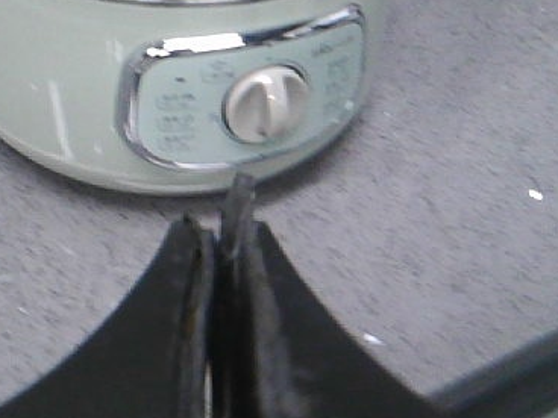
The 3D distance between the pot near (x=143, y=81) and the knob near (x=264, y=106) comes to 5.2 centimeters.
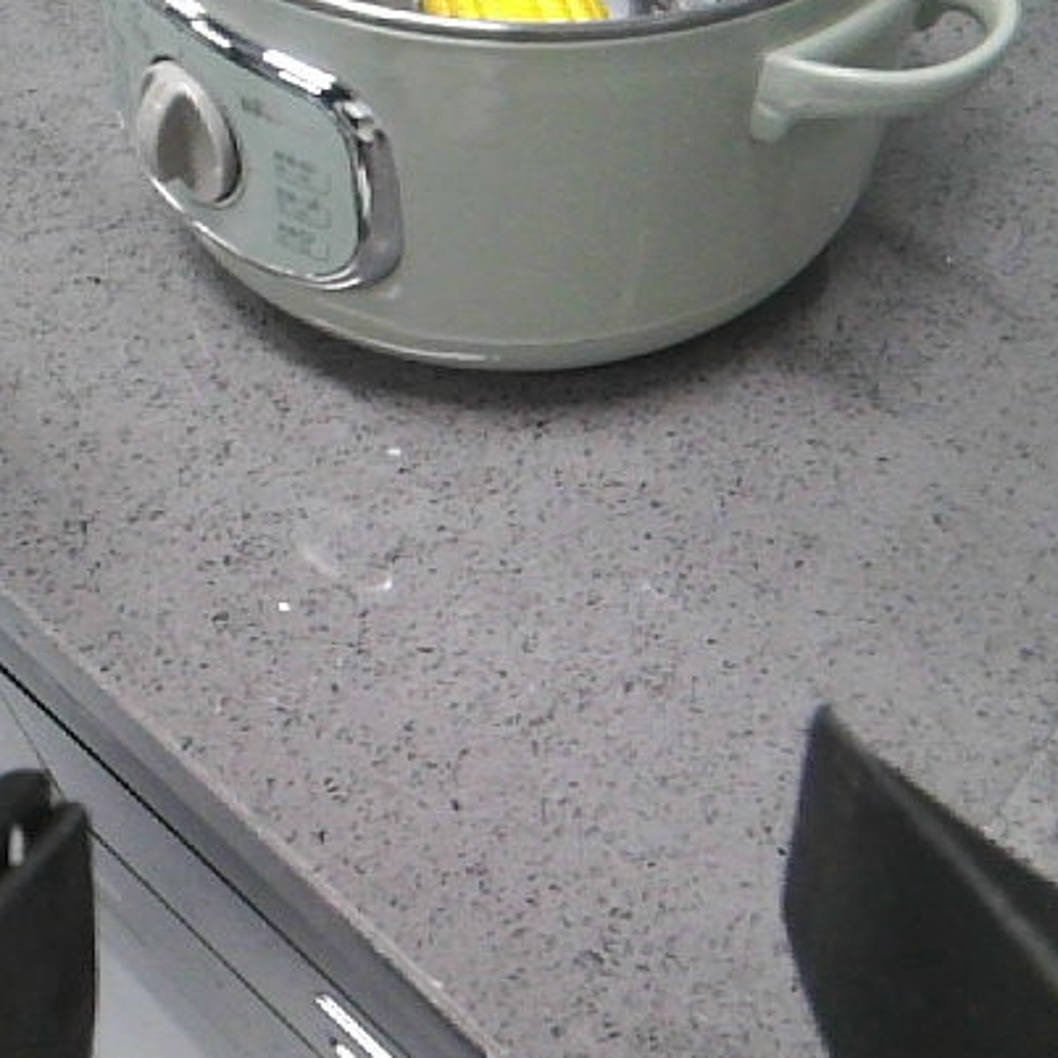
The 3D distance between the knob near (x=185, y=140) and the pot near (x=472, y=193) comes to 8.1 centimeters.
